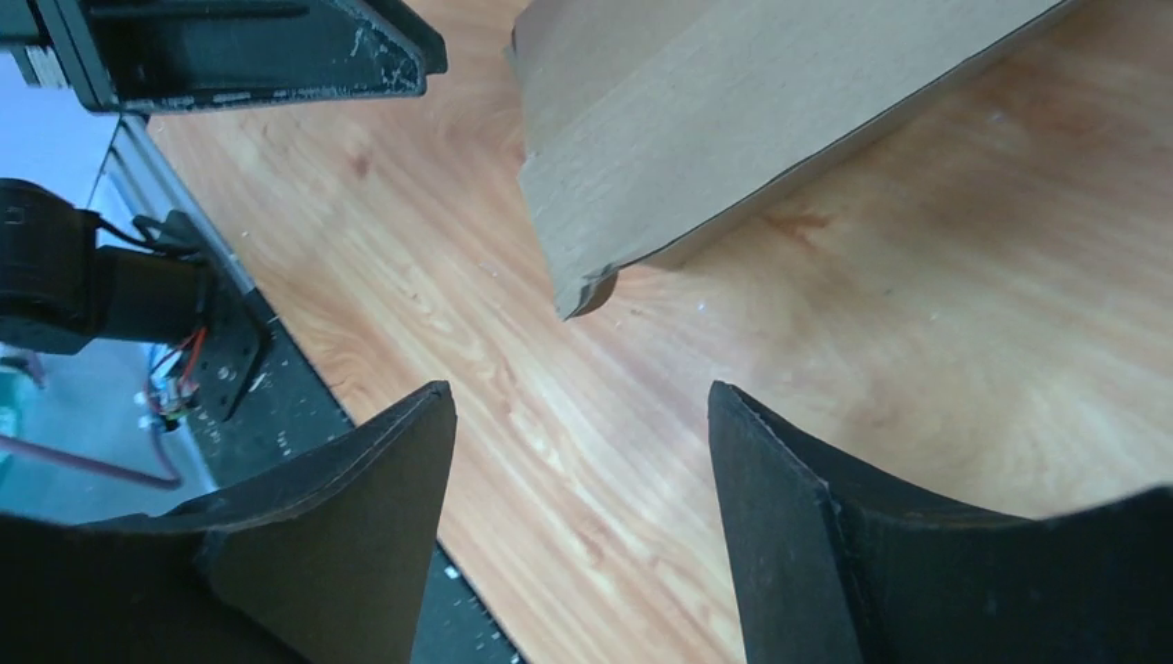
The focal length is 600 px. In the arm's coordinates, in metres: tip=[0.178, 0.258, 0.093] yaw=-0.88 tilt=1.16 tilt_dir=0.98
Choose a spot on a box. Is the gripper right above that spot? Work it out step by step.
Box: at (697, 100)
Where the gripper would land: (691, 414)
Gap right in the image ≈ 0.043 m
Gap up in the image ≈ 0.067 m
Image right, in the arm's axes = (cos(yaw), sin(yaw)) = (cos(-0.88), sin(-0.88)) = (0.637, -0.771)
Image up, in the arm's axes = (-sin(yaw), cos(yaw)) = (0.771, 0.637)
Move = gap right * image right + gap up * image up = 0.043 * (0.637, -0.771) + 0.067 * (0.771, 0.637) = (0.079, 0.010) m
Target = tip + move = (0.178, 0.258) + (0.079, 0.010) = (0.257, 0.268) m
Length of the move = sqrt(0.079^2 + 0.010^2) = 0.080 m
Lined up (within 0.02 m)? 0.080 >= 0.02, so no
